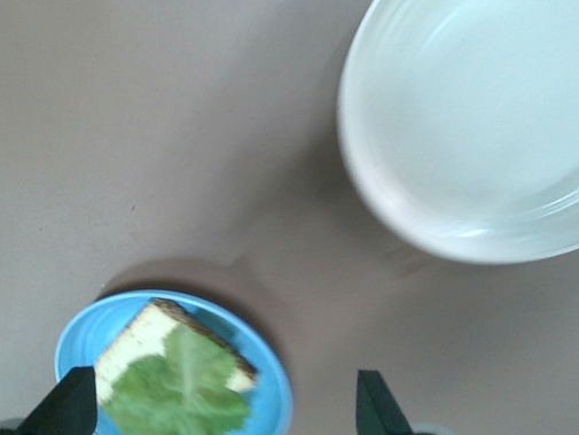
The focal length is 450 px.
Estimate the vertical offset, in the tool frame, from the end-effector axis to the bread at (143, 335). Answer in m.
0.054 meters down
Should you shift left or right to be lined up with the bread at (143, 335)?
Left
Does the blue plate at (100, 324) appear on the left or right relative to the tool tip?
Left
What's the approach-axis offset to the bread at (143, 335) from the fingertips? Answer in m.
0.180 meters
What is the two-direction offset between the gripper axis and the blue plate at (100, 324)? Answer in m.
0.116 meters left, then 0.048 meters down
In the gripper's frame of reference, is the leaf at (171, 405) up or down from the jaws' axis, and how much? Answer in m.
0.114 meters down
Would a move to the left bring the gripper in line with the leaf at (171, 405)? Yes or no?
Yes
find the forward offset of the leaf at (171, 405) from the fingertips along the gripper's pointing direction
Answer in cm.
18.2 centimeters
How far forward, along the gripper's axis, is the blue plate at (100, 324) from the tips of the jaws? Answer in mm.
190 millimeters
